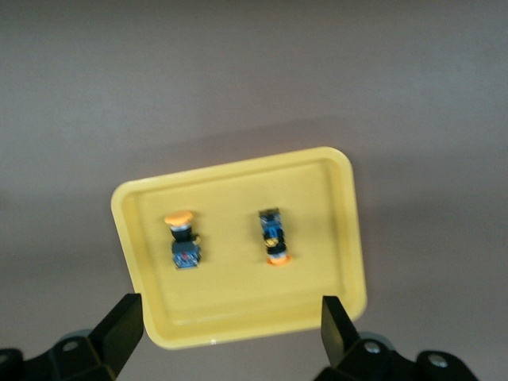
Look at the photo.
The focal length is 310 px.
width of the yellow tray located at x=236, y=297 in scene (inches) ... 13.1
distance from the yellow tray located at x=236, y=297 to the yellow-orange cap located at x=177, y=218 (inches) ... 6.3
